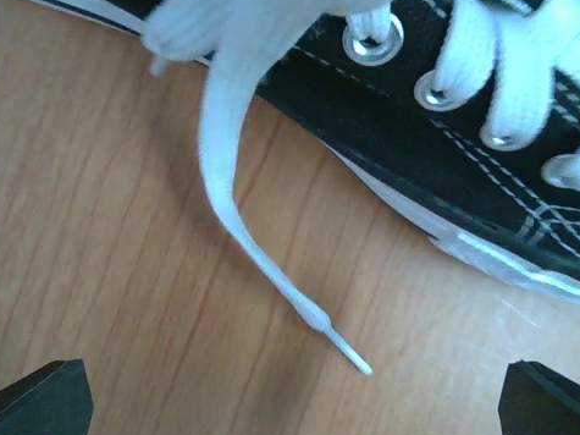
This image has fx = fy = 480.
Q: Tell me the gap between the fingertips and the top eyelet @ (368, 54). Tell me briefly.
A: The fingertips are 2.6 in from the top eyelet @ (368, 54).
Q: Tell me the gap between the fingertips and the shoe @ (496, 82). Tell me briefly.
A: The fingertips are 2.7 in from the shoe @ (496, 82).
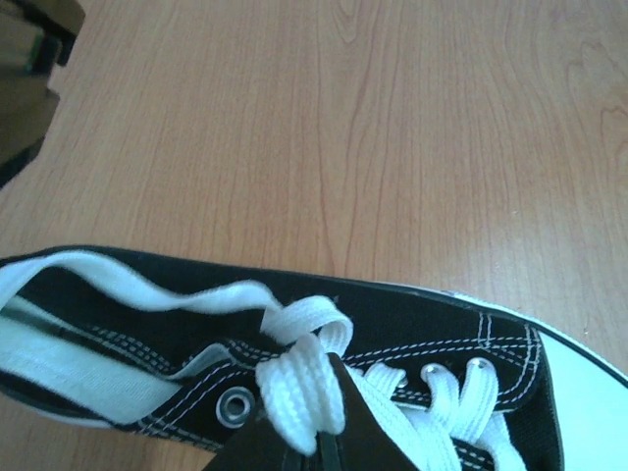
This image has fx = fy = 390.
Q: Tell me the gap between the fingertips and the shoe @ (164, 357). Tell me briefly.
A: The fingertips are 2.3 in from the shoe @ (164, 357).
